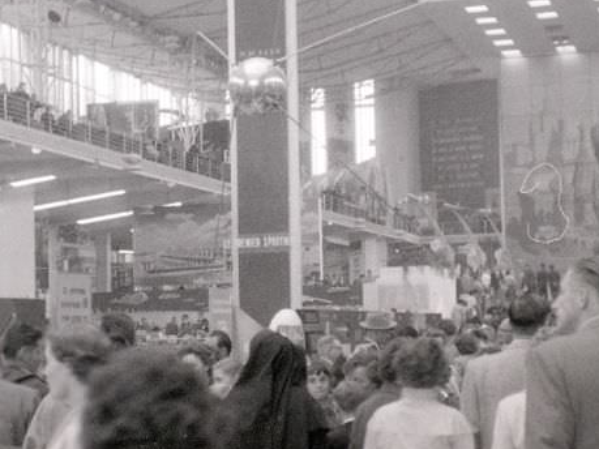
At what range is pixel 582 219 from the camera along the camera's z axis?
101 feet

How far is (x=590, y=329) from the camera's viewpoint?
13.3ft

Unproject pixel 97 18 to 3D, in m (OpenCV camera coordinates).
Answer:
(-5.74, -5.83, 39.80)

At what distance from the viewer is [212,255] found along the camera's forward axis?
3265 centimetres

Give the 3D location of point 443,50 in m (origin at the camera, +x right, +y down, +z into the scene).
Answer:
(4.88, -5.92, 47.62)

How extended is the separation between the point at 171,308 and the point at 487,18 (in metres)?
22.0

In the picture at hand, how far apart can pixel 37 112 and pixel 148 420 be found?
27701mm

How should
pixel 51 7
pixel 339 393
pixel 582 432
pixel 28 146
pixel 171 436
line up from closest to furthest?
pixel 171 436
pixel 582 432
pixel 339 393
pixel 28 146
pixel 51 7

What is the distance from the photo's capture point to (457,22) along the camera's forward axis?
42532 mm

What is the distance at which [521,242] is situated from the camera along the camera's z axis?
33113 mm

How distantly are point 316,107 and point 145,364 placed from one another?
5135 centimetres

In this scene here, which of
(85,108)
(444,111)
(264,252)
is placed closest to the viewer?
(264,252)

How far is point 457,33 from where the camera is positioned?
4419cm

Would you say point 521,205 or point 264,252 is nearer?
point 264,252

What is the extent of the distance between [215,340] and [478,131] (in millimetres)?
42012

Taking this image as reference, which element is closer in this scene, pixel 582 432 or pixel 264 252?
pixel 582 432

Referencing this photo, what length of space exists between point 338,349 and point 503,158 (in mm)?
25926

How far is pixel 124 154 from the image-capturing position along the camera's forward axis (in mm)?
32811

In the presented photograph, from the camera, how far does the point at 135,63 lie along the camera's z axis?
45.7 meters

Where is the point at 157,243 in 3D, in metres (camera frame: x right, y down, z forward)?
(-3.36, 0.45, 32.98)

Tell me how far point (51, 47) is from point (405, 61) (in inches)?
547

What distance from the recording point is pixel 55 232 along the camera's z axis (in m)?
43.9

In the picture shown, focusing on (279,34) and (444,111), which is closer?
(279,34)
